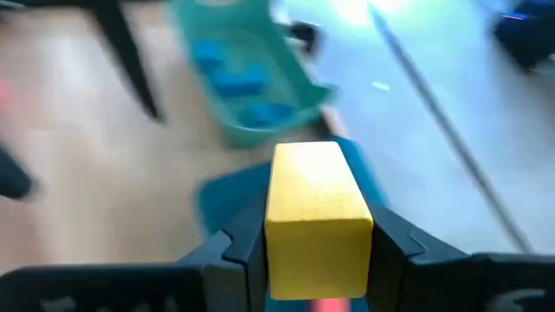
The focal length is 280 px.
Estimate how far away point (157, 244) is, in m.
0.292
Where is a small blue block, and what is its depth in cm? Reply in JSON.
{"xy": [206, 48], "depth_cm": 36.7}
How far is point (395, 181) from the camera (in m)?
1.020
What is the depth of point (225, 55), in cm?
39.7
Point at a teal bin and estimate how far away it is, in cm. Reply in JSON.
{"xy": [234, 24], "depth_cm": 40.2}
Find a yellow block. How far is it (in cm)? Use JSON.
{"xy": [318, 224], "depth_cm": 7.7}
